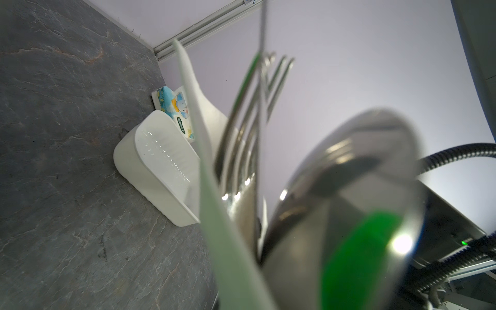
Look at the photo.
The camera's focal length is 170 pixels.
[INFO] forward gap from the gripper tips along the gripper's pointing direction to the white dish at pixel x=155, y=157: 30.2 centimeters.
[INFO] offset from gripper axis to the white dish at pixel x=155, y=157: 21.8 centimeters left and 10.6 centimeters down.
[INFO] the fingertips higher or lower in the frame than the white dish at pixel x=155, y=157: Lower.
